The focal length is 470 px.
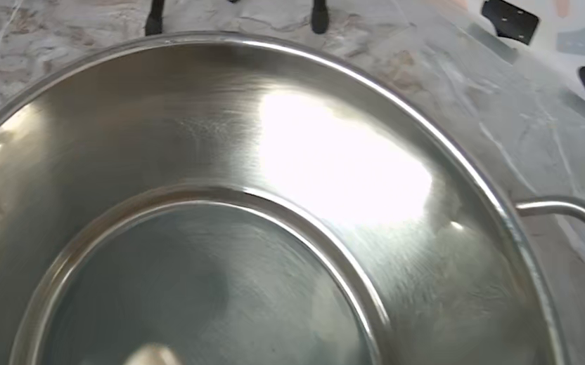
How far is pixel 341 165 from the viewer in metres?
0.304

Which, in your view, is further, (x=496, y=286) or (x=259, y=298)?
(x=259, y=298)

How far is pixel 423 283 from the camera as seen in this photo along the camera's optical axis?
30.5cm

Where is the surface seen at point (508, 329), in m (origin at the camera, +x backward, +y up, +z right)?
(-0.236, -0.058, 0.087)

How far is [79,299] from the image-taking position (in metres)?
0.327

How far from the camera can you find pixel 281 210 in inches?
14.88

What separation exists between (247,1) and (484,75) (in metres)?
0.238

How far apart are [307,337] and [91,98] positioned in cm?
21.6

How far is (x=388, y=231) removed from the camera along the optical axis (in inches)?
12.47

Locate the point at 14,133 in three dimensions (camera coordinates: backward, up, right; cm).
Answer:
(-21.1, 2.3, -13.9)

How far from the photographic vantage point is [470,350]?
0.271 meters

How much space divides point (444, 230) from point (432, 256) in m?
0.024

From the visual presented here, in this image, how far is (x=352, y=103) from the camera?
0.859ft

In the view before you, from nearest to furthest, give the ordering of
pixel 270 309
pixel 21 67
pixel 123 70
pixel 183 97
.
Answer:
pixel 123 70
pixel 183 97
pixel 270 309
pixel 21 67

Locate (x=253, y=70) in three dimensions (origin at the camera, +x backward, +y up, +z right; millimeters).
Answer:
(-259, 58, -23)

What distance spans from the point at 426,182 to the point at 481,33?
33.7cm

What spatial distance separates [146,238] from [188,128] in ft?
0.352

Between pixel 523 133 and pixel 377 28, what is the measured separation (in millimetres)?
157

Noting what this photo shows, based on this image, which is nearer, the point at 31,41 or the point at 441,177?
the point at 441,177

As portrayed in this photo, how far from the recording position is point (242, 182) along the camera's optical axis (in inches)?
14.05

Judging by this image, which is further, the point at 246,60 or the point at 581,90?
the point at 581,90

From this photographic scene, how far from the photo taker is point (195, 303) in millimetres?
344

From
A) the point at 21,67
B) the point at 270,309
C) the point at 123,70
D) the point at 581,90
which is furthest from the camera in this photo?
the point at 581,90
